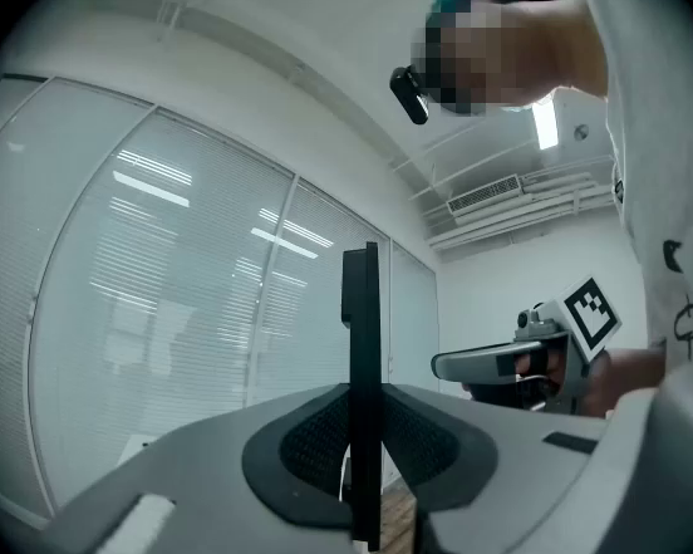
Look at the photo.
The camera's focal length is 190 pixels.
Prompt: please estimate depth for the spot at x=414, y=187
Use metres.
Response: 2.58 m from the camera.

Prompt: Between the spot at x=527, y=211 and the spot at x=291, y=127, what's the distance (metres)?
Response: roughly 2.52 m

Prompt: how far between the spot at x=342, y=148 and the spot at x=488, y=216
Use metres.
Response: My estimate is 1.86 m.

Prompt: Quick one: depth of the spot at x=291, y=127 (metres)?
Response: About 1.34 m.

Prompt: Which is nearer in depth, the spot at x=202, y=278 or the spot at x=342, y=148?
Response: That would be the spot at x=202, y=278.

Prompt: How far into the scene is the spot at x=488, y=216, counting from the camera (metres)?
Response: About 1.92 m from the camera.

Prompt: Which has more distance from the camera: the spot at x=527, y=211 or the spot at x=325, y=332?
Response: The spot at x=527, y=211 lies farther out.

